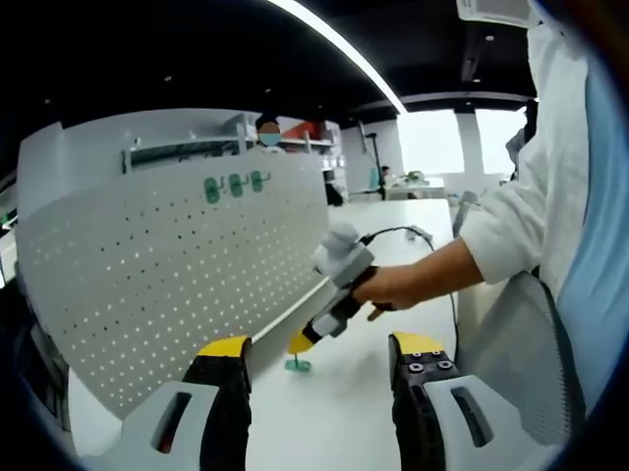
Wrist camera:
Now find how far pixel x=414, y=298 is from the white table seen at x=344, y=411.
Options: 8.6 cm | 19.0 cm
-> 19.0 cm
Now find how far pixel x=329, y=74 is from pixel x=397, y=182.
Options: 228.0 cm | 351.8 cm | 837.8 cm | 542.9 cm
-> 228.0 cm
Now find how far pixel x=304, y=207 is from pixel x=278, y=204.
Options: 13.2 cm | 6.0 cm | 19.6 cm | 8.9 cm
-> 8.9 cm
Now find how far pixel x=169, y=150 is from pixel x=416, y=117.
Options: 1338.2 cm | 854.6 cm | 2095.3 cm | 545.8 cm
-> 545.8 cm
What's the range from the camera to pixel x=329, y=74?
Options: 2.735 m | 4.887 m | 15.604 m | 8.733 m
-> 2.735 m
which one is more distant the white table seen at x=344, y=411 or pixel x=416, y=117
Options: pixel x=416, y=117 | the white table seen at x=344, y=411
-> pixel x=416, y=117
